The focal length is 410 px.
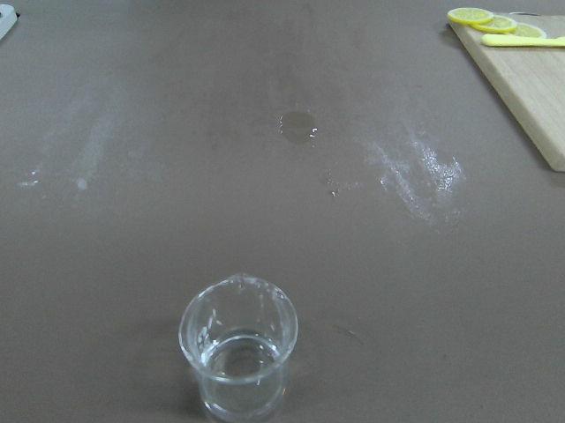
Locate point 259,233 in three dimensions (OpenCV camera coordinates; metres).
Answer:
(-0.017, 0.016, 0.292)

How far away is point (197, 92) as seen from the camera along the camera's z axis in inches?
16.53

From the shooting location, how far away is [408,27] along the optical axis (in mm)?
563

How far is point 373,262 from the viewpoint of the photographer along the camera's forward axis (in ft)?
0.91

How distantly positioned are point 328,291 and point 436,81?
12.42 inches

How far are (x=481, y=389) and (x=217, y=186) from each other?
22.3 cm

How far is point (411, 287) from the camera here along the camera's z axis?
0.26m

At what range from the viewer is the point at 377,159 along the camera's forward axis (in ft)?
1.17

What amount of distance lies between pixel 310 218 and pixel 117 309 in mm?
143

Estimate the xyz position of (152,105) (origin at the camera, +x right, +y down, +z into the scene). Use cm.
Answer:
(-12.9, -10.3, 40.0)

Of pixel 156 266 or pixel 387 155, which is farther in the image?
pixel 387 155

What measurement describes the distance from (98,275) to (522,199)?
12.65 inches

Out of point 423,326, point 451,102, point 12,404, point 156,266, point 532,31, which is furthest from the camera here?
point 532,31

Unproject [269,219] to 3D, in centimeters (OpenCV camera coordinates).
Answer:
(-1.0, 0.7, 30.1)

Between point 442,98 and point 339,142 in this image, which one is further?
point 442,98

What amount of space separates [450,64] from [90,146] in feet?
1.34

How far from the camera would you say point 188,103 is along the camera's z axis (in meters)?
0.41

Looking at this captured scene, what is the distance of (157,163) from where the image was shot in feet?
1.12

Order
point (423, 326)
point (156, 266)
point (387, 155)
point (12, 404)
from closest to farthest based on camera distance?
point (12, 404) → point (423, 326) → point (156, 266) → point (387, 155)

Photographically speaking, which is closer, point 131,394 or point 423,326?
point 131,394

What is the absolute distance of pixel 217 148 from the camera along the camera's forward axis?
35.7 centimetres

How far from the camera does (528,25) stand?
530mm

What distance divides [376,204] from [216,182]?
0.13 meters
